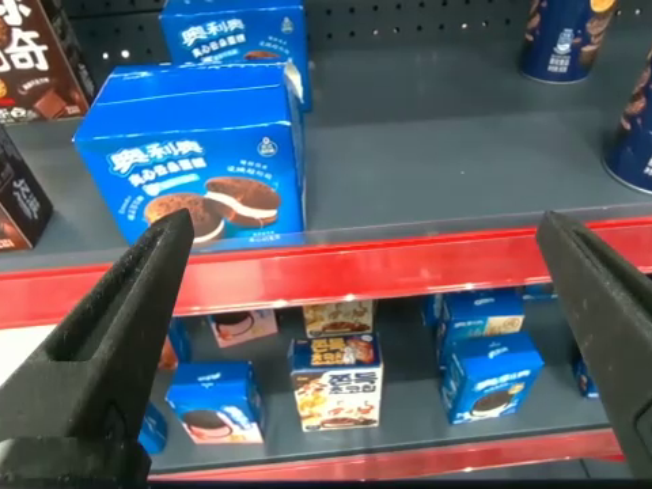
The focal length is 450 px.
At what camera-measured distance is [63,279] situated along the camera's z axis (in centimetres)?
28.4

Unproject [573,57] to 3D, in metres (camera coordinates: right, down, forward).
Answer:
(0.230, -0.173, 0.406)

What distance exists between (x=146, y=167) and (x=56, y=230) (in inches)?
4.65

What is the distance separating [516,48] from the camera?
0.483 meters

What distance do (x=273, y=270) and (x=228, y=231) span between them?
0.039 meters

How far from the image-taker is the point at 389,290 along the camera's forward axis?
1.006 feet

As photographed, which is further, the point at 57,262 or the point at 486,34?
the point at 486,34

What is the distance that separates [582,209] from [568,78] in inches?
7.45

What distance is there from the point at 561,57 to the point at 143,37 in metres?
0.416

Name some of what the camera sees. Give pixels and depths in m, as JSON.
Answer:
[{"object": "blue cookie box", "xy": [197, 162], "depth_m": 0.236}]

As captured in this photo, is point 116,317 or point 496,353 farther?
point 496,353

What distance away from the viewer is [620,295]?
89 mm

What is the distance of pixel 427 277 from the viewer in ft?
0.994

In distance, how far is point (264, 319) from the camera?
2.296ft

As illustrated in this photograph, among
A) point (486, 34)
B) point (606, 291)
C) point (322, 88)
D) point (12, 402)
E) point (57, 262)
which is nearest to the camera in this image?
point (12, 402)

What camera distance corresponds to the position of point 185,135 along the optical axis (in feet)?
0.730

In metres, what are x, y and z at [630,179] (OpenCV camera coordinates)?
(0.221, -0.047, 0.315)

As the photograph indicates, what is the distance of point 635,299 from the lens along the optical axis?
91 millimetres
